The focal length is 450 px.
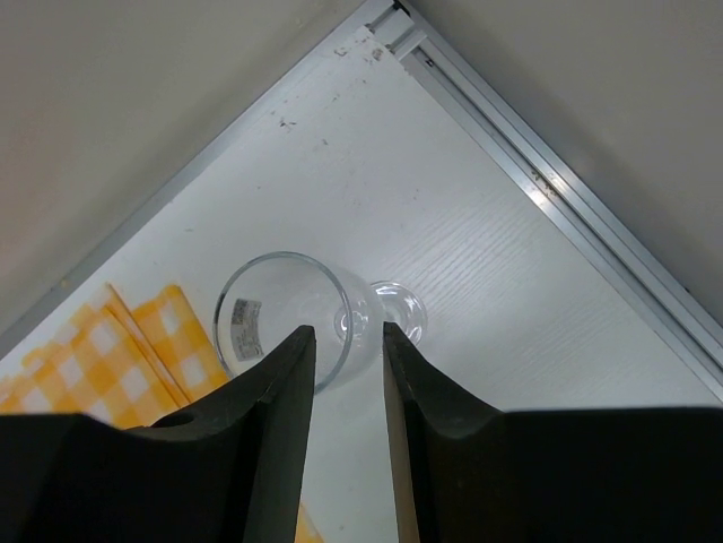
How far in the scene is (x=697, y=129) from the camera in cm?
23.4

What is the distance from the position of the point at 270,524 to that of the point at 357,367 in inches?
11.47

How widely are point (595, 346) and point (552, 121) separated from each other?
17.9 centimetres

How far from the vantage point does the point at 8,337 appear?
0.456 m

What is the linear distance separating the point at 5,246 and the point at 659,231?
0.532 meters

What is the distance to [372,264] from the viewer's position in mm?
374

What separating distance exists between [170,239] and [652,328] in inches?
16.40

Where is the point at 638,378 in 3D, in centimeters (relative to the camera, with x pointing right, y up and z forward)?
(20.5, -7.7, 32.9)

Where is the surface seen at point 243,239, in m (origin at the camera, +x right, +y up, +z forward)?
(-0.108, 0.032, 0.400)

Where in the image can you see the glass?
[284, 311]

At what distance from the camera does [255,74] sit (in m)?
0.408

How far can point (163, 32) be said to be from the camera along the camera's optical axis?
31.1 cm

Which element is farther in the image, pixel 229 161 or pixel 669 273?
pixel 229 161

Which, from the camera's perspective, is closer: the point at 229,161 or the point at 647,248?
the point at 647,248

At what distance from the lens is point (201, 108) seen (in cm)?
40.2

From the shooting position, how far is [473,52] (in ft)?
1.260

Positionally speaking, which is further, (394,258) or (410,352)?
(394,258)

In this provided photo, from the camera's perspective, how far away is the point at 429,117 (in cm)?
37.7
